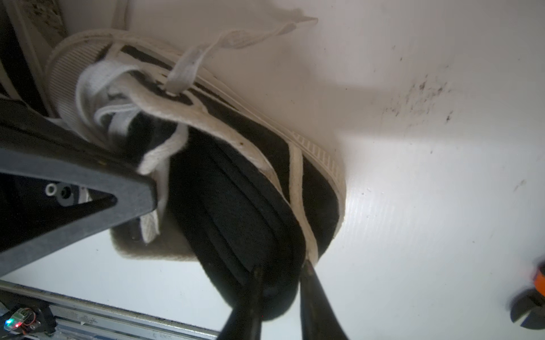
Question: camera to the spot at (x=115, y=144) distance pls
Use a full sentence.
Answer: Measured from the camera, the spot at (x=115, y=144) is 9.6cm away.

Question: How far apart, point to point, are the spot at (x=412, y=248) and the spot at (x=443, y=229)? Use a full sentence.
Answer: Measured in 3D, the distance from the spot at (x=412, y=248) to the spot at (x=443, y=229) is 3.1cm.

Question: Give me the direct distance from the spot at (x=306, y=17) to the spot at (x=375, y=83). Use a full sentence.
Answer: Measured in 3D, the distance from the spot at (x=306, y=17) to the spot at (x=375, y=83) is 6.8cm.

